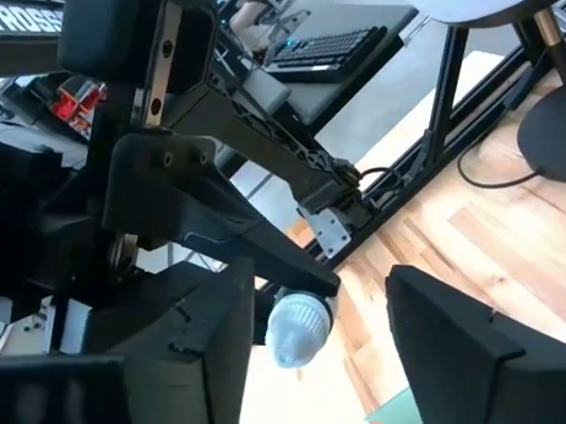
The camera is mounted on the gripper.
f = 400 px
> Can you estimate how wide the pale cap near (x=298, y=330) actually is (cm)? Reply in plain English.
Edge to edge, the pale cap near (x=298, y=330) spans 1.8 cm.
